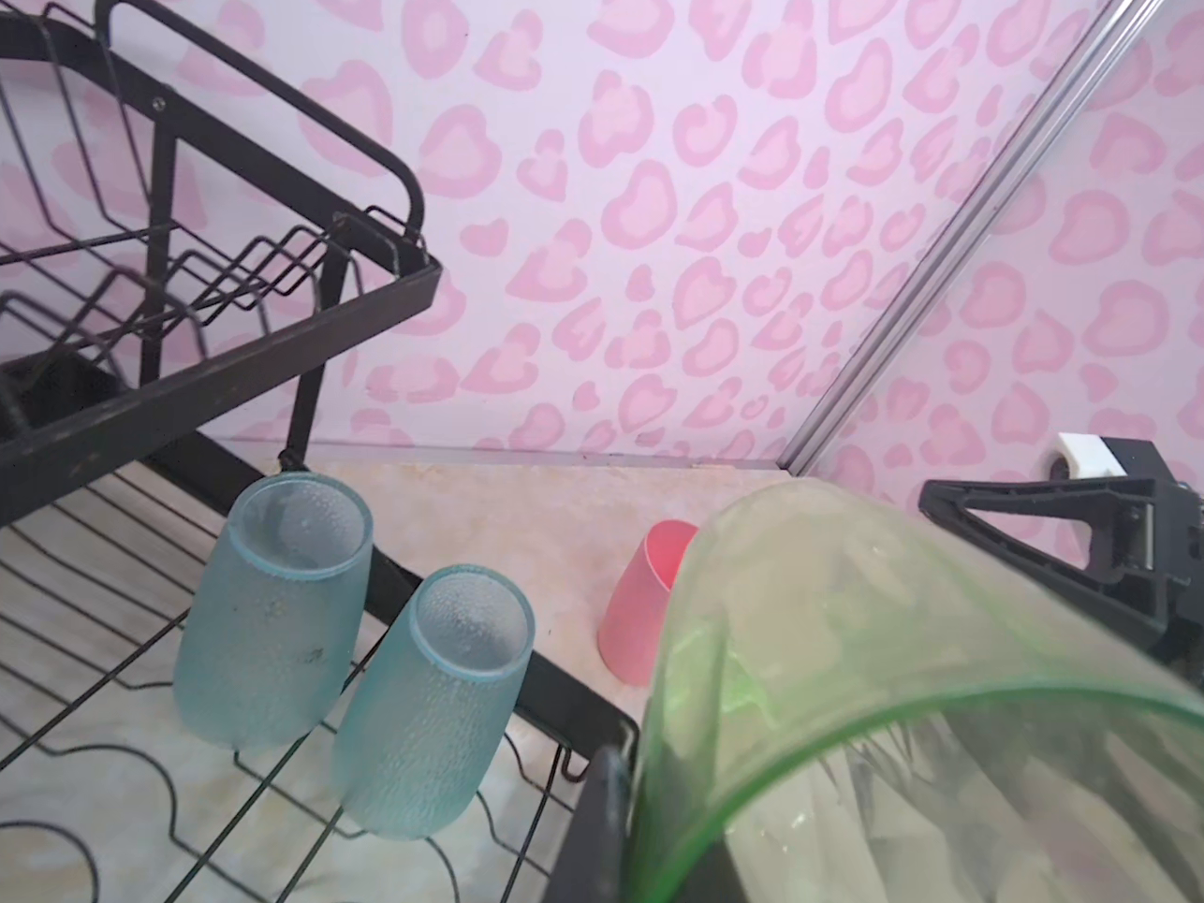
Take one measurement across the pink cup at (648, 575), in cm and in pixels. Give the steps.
Physical size ~ 11.7 cm
Edges: (616, 677), (667, 519)
Size in pixels = sqrt((667 - 616)**2 + (677 - 519)**2) = 166 px
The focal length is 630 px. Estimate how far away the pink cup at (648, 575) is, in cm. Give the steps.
Depth = focal length * physical size / size in pixels = 630 * 11.7 / 166 = 44.4 cm
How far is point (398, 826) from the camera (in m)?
0.302
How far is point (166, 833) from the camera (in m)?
0.274
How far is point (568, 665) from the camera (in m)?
0.464
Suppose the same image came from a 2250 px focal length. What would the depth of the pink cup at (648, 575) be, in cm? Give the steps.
Depth = focal length * physical size / size in pixels = 2250 * 11.7 / 166 = 158.6 cm
